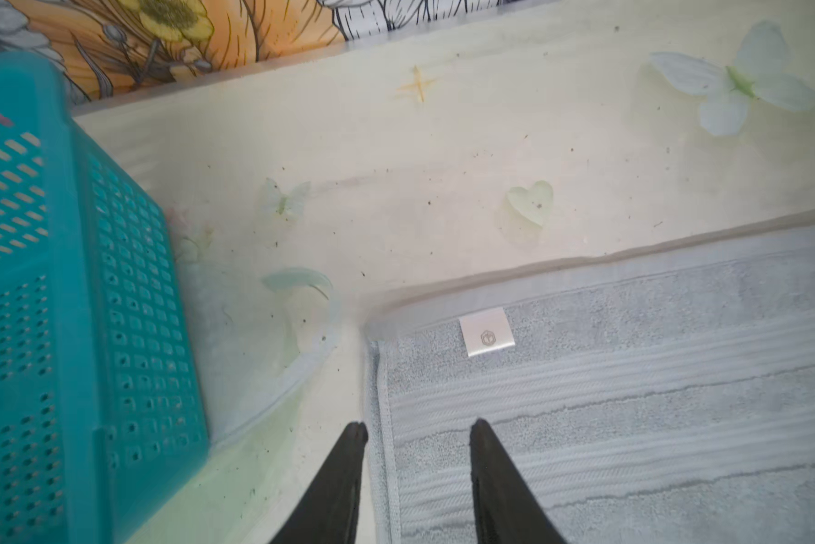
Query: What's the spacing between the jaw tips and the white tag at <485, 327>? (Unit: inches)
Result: 5.0 in
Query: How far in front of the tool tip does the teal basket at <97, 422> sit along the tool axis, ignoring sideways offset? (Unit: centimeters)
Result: 1.9 cm
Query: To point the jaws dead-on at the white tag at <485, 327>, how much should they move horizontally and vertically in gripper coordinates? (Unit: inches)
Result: right by 1.9 in; down by 1.7 in
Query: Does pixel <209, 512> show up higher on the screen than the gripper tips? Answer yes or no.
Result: no
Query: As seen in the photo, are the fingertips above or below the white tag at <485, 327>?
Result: below
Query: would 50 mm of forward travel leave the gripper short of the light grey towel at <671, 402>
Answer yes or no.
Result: yes
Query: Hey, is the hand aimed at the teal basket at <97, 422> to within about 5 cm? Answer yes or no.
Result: no
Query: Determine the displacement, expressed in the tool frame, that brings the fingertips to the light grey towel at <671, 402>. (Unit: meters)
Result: right by 0.159 m; down by 0.069 m; forward by 0.072 m
